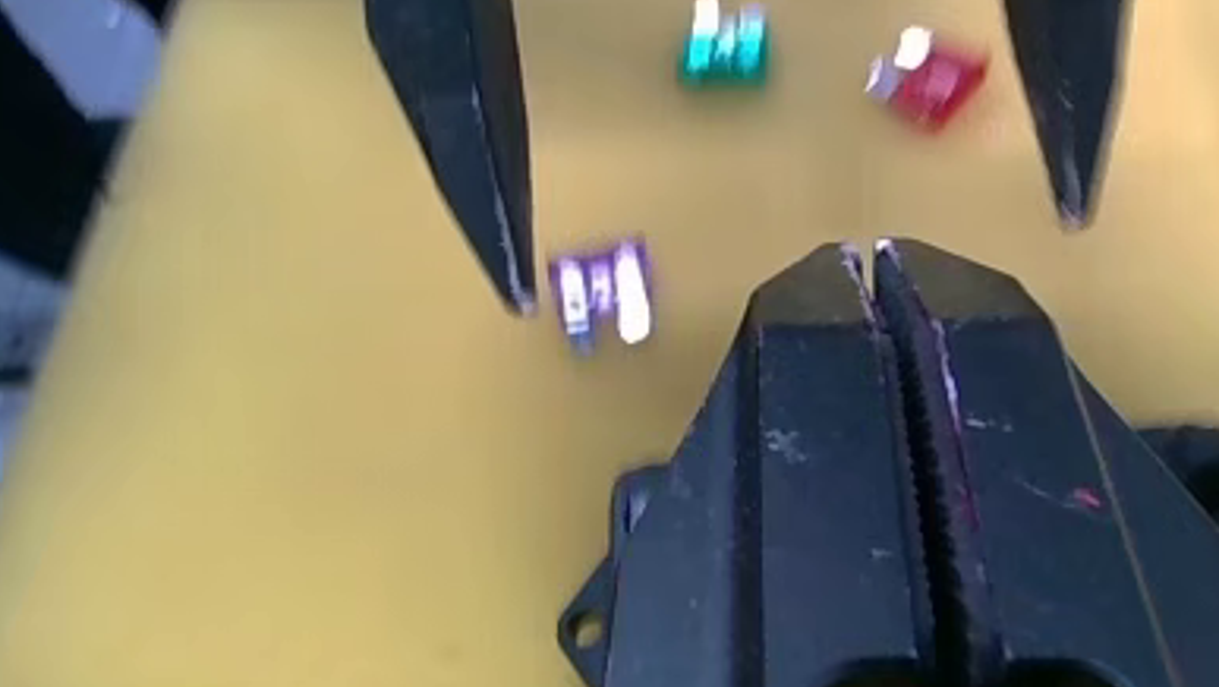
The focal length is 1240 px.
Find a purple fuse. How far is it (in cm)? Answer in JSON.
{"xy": [603, 282], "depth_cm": 22.8}
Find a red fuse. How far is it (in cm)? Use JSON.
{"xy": [930, 77], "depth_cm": 24.5}
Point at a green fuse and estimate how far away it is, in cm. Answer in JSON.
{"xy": [729, 45], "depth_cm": 25.5}
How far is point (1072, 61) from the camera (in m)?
0.161
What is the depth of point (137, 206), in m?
0.257
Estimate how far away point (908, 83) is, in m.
0.245
